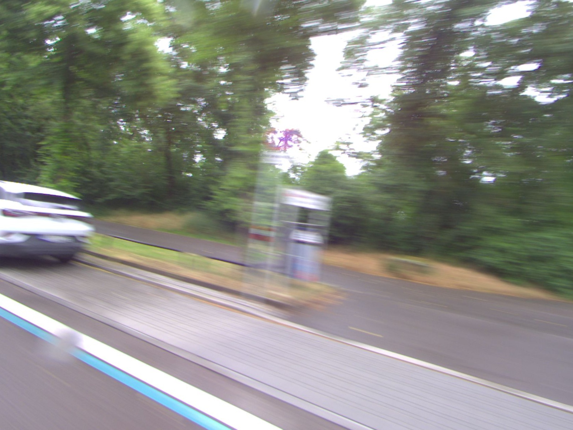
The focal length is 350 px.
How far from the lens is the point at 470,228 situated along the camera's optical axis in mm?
11596

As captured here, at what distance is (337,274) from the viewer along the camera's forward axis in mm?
10204

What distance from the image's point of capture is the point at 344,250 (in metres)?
13.1

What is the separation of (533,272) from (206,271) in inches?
377

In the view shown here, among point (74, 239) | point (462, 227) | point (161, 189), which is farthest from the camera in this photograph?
point (161, 189)

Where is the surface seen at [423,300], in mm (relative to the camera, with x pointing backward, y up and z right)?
(-8025, -1853, 3068)

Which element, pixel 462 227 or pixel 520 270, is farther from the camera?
pixel 462 227

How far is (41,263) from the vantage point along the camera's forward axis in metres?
7.44

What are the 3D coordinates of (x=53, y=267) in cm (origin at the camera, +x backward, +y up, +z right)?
(-723, -107, -488)

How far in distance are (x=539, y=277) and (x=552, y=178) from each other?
2918mm

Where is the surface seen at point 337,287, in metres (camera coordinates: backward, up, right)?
(-8.47, -1.66, 1.22)

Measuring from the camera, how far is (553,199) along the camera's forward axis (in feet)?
41.7

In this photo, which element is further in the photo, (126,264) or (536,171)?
(536,171)

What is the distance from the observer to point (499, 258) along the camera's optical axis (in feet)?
36.3

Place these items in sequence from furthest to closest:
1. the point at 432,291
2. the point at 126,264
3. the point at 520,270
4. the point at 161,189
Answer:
the point at 161,189
the point at 520,270
the point at 432,291
the point at 126,264

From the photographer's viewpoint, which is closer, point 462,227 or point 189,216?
point 462,227

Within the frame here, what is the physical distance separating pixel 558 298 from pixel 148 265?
11387 mm

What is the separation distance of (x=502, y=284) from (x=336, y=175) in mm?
6240

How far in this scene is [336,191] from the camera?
12.7 meters

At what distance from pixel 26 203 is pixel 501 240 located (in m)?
12.6

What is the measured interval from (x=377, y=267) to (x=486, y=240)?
12.2ft

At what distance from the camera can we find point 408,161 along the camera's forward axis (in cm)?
1376

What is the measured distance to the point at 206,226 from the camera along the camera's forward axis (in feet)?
51.0
